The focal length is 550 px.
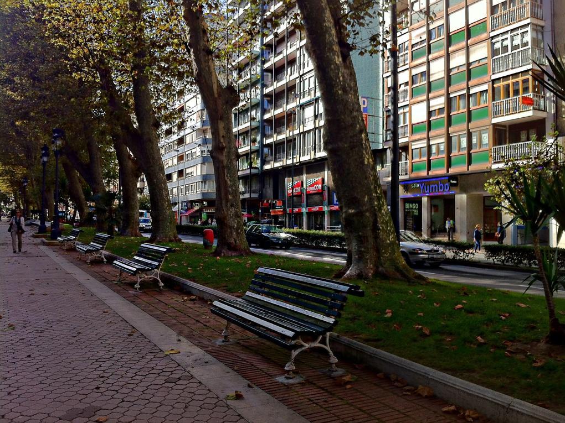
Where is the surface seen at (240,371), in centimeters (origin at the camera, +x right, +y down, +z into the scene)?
(-41, 156, 533)

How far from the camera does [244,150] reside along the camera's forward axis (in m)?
65.4

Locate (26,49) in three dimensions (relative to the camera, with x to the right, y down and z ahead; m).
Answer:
(-12.10, -7.68, 25.93)

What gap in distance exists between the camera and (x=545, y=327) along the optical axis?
237 inches

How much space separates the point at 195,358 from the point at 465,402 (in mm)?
2820

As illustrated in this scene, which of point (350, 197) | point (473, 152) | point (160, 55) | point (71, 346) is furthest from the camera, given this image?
point (473, 152)

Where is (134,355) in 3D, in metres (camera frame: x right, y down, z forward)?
(-1.58, 1.54, 5.85)

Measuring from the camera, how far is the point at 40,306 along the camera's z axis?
9.00 meters

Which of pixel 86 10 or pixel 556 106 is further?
pixel 556 106

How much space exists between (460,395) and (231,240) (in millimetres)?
12767

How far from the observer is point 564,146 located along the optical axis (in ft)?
92.1

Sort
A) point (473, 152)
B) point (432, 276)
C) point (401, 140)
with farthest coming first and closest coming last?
point (401, 140) > point (473, 152) > point (432, 276)

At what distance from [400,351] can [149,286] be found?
7456mm

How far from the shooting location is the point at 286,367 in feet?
17.0

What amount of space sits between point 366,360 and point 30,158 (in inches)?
1971

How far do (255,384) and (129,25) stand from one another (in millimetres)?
17798

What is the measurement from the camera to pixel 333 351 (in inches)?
233

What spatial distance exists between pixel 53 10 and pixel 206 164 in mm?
51437

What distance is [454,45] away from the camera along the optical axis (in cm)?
3643

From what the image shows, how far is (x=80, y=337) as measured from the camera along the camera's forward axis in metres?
6.74

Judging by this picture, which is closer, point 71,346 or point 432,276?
point 71,346

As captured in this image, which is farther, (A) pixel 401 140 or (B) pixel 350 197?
(A) pixel 401 140

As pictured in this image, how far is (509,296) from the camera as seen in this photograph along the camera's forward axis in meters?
8.84
